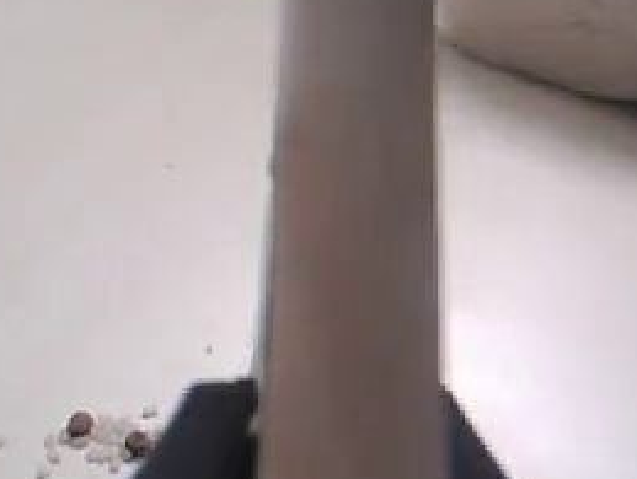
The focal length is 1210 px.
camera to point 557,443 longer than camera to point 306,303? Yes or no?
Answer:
Yes
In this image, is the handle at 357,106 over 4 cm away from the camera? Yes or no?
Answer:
Yes
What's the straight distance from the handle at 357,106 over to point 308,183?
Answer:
Around 0.7 cm
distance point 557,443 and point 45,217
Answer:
Around 20.3 cm
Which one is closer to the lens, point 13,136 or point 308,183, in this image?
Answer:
Point 308,183
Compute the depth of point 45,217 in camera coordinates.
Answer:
Around 45.8 cm
